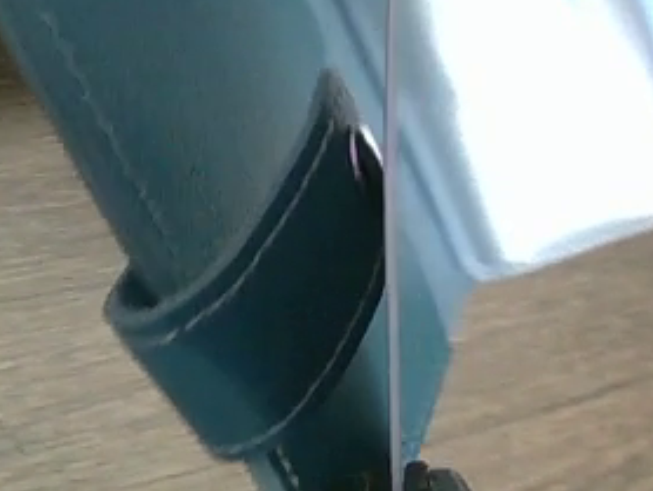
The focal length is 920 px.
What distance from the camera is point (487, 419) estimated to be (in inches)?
8.02

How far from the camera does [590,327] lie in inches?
8.05

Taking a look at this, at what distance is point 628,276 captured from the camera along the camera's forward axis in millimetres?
203

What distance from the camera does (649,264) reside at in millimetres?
203

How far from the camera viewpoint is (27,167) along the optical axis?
0.156 metres

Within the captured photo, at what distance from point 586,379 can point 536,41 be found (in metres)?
0.093

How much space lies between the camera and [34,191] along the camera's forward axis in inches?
6.20

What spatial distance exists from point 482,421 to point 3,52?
12.3cm

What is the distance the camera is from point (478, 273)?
172 mm

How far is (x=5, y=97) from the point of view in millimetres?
151

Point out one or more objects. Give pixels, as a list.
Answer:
- card holder (219, 88)

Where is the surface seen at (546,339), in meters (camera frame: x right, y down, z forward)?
(0.048, 0.021, 0.201)

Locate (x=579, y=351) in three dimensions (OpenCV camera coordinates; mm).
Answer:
(57, 24, 205)

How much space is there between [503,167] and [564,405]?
7.5cm
